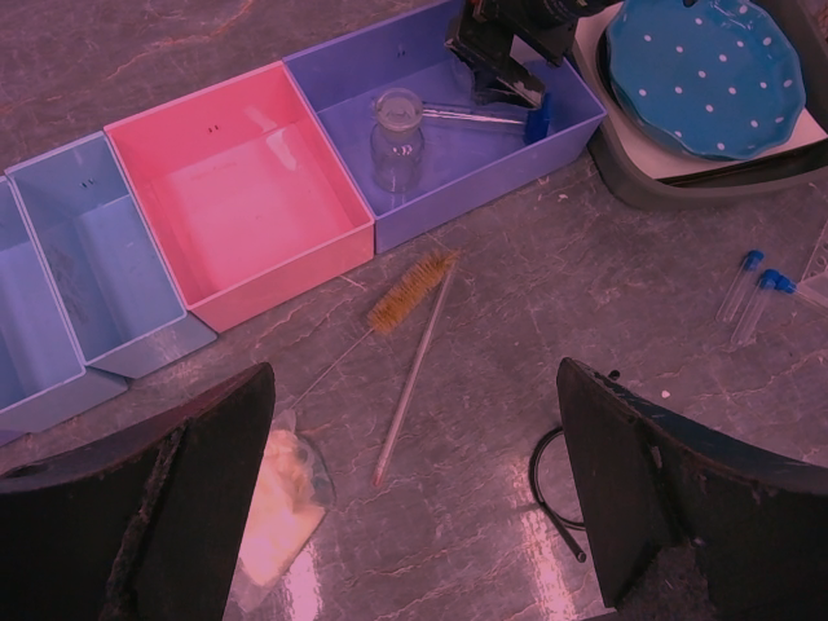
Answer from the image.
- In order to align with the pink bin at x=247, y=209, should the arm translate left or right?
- Left
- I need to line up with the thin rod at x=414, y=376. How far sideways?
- 0.4 centimeters to the left
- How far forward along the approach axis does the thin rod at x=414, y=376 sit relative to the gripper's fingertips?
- 14.7 centimeters
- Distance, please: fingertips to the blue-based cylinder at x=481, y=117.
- 40.1 centimeters
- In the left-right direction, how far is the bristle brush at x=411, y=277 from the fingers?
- 0.6 centimeters to the left
